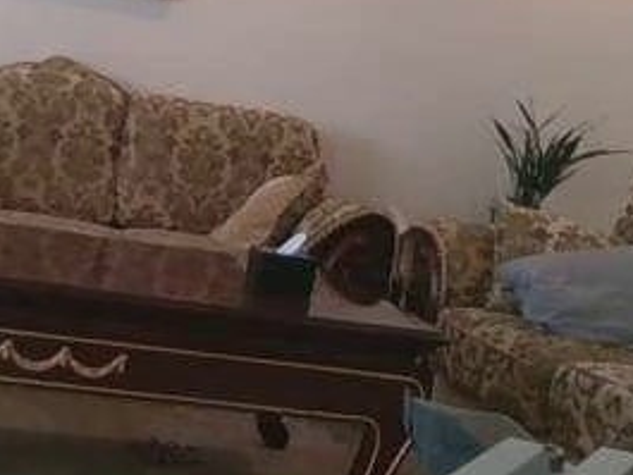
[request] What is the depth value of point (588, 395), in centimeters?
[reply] around 206.3 cm
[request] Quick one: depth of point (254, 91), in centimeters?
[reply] around 384.5 cm
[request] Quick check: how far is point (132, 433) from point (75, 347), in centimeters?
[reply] around 83.3 cm
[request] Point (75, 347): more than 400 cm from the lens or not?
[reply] nope
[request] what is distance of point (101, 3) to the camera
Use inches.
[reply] around 142.4 in
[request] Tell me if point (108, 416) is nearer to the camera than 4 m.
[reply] yep
